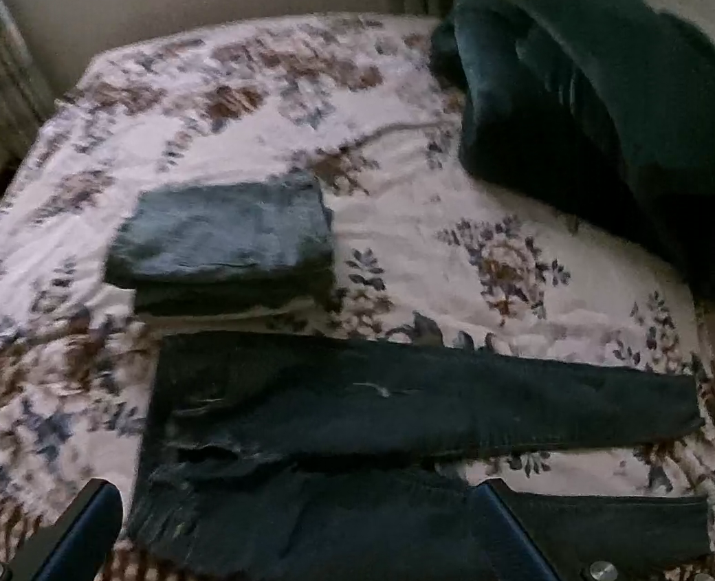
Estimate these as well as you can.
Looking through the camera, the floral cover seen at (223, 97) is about ninety-nine centimetres away.
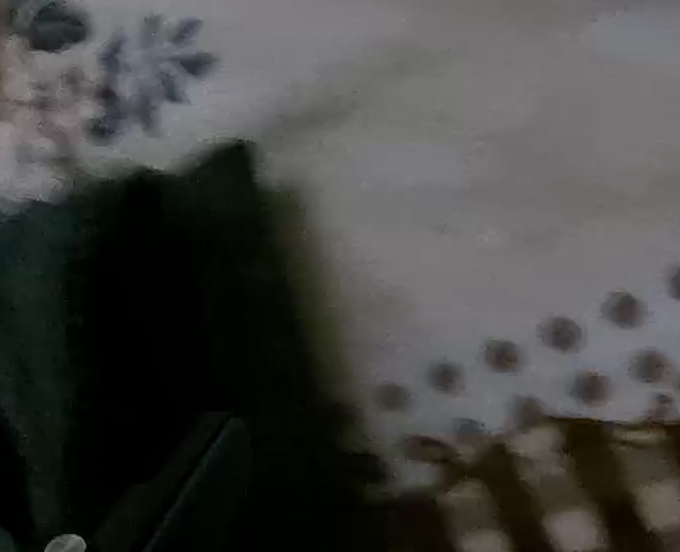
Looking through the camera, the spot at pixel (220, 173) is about twenty-three centimetres away.
